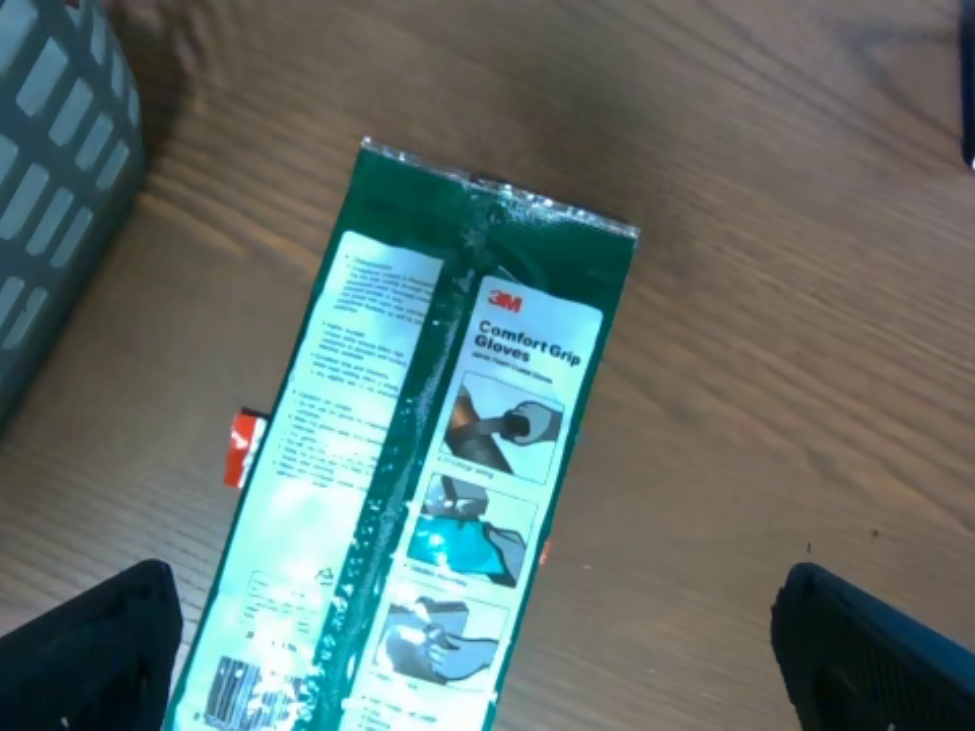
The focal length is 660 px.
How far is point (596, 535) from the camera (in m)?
0.324
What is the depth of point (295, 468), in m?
0.292
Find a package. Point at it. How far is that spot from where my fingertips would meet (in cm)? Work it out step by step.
Where the fingertips would meet: at (466, 601), depth ≈ 9.5 cm
Package: at (360, 622), depth ≈ 28.5 cm
Forward = object depth - fingertip depth = 28.5 - 9.5 = 19.0 cm
Right of the fingertips ≈ -4.8 cm
Down from the fingertips ≈ 7.6 cm
Straight-line distance = √(forward² + right² + down²) = √(19.0² + (-4.8)² + 7.6²) = 21.0 cm
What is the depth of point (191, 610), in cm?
29.8
